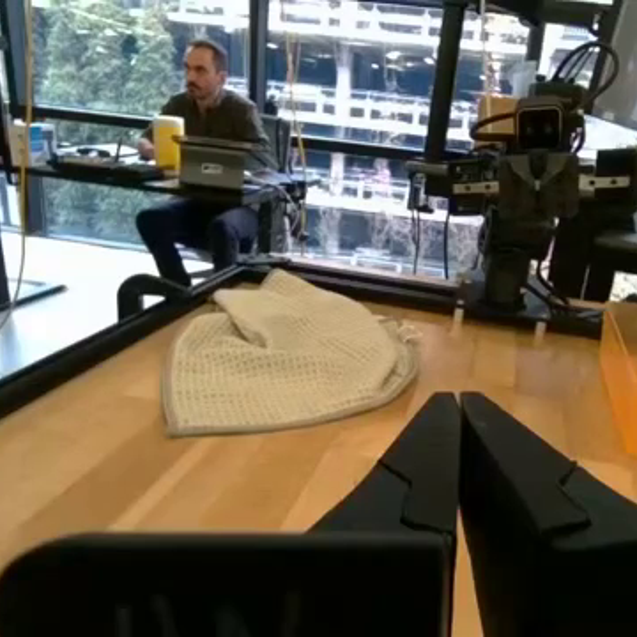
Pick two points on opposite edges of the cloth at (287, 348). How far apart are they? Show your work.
True size: about 26.4 cm
Edges: (168, 363), (412, 334)
Size in the image = sqrt((412 - 168)^2 + (363 - 334)^2) = 246 px
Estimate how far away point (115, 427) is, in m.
0.434
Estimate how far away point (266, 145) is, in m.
2.625
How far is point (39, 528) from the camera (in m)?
0.326
